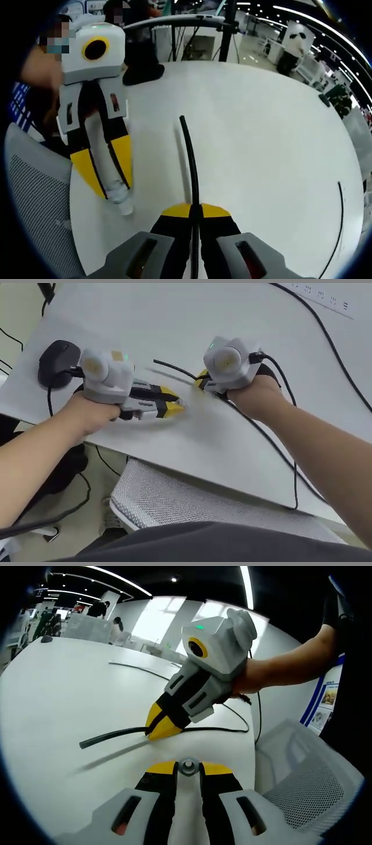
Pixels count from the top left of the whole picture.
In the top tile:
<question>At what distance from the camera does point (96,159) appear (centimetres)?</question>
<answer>13.9 centimetres.</answer>
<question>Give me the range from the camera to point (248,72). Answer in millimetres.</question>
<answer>292 millimetres.</answer>
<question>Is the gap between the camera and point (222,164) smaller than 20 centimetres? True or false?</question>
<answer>True.</answer>
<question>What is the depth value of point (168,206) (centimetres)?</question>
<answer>12.1 centimetres.</answer>
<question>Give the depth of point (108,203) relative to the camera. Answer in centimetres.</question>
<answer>11.3 centimetres.</answer>
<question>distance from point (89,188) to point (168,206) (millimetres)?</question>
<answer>115 millimetres.</answer>
